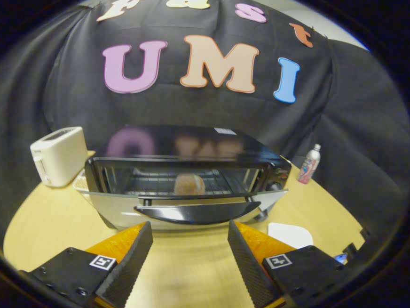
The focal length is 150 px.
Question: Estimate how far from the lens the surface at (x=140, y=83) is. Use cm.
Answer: 55 cm

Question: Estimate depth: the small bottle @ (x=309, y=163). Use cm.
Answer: 57 cm

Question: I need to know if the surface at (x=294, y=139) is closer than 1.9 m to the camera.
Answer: yes

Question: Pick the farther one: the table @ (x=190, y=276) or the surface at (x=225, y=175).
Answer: the surface at (x=225, y=175)

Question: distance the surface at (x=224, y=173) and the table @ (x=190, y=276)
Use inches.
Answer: 12 in

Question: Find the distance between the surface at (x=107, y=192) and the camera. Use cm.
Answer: 20 cm

